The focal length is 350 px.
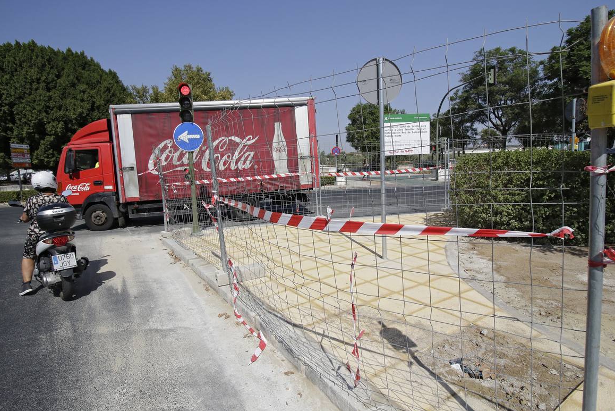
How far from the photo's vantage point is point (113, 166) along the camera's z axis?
9.37 meters

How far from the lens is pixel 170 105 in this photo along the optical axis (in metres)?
8.94

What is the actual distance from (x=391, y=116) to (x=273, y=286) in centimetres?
256

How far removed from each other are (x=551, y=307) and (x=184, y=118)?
610 centimetres

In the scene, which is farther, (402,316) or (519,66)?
(402,316)

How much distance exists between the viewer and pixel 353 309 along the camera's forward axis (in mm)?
2339

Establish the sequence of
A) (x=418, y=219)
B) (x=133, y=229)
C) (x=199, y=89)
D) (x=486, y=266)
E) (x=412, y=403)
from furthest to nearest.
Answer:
(x=199, y=89), (x=133, y=229), (x=418, y=219), (x=486, y=266), (x=412, y=403)

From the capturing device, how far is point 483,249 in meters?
5.71

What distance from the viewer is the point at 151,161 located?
9.17 metres

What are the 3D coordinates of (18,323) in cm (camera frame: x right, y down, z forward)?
(-320, 131, 368)

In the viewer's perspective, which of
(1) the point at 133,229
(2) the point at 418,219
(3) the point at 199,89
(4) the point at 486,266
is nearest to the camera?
(4) the point at 486,266

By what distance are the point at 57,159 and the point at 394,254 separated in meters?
23.6

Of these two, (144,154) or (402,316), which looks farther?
(144,154)

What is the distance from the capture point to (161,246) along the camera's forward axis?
23.8ft

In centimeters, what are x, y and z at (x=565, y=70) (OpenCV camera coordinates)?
(162, -85, 226)

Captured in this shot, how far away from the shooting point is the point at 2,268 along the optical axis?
5658mm

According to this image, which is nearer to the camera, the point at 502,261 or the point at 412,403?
the point at 412,403

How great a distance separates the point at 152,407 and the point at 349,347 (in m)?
1.55

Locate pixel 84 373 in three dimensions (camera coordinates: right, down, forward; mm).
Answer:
(-1855, 1390, 2795)

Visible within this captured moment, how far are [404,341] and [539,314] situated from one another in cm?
144

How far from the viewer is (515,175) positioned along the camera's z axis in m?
5.76

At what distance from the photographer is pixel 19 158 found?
1842 centimetres

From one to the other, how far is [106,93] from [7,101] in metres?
5.43
